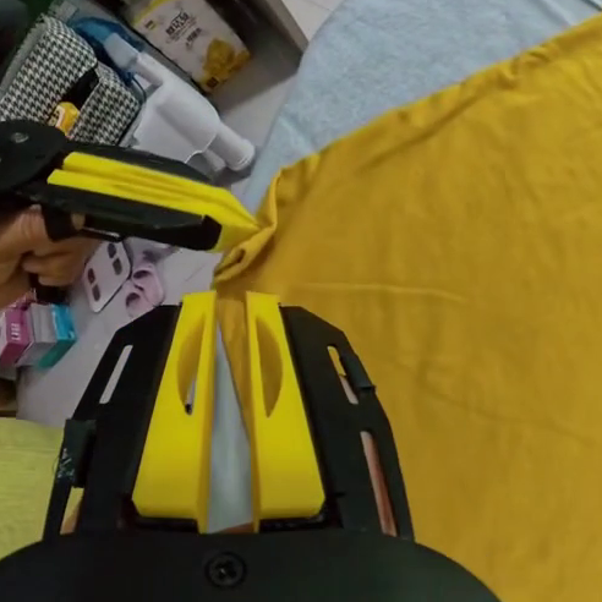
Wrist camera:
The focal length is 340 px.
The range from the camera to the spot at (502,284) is 8.1 inches.
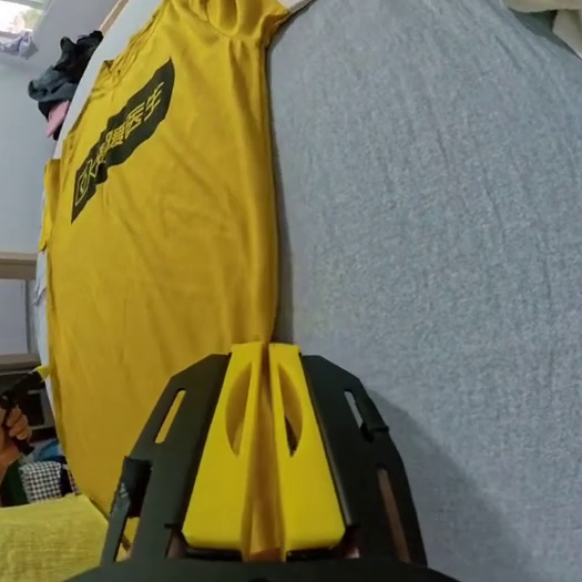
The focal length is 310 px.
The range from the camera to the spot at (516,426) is 4.5 inches.
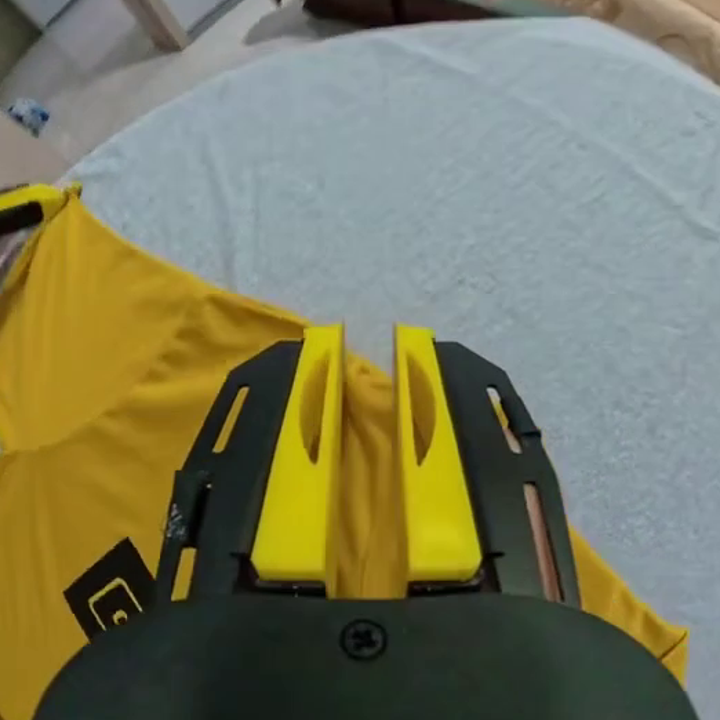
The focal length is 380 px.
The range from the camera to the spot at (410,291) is 7.5 inches.
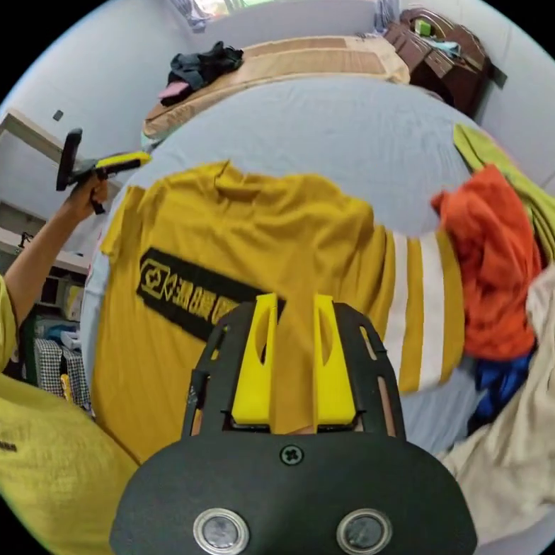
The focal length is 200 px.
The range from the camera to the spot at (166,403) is 8.4 inches.
